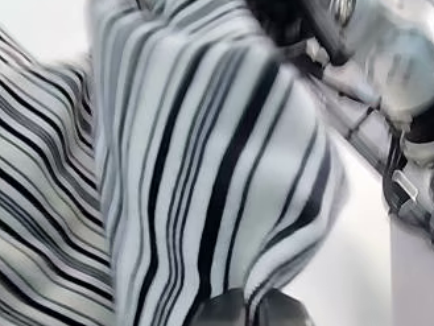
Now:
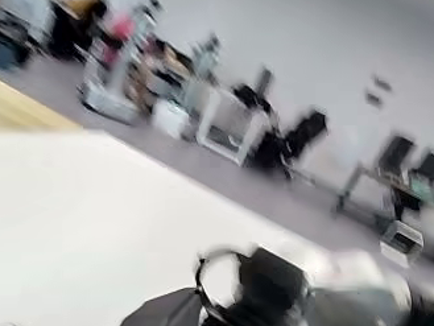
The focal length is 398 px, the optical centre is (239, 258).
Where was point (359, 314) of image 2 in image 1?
on the gripper
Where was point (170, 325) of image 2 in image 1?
on the gripper
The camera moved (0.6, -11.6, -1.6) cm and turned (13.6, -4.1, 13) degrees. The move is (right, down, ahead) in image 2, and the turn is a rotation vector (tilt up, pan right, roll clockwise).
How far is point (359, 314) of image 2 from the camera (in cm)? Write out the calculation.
Same point in image 1: it moves with the camera, so can't triangulate
Estimated depth ≈ 7.8 cm
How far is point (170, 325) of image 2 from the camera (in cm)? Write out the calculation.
Same point in image 1: it moves with the camera, so can't triangulate
Estimated depth ≈ 7.6 cm
